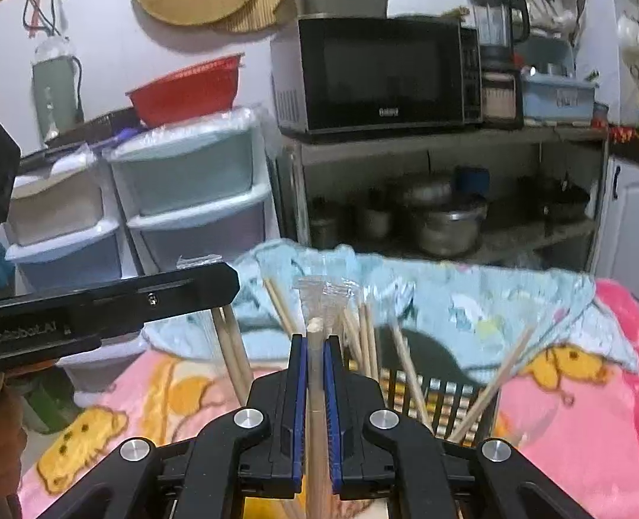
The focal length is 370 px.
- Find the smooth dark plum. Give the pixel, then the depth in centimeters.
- not visible
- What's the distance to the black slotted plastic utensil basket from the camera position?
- 28.1 centimeters
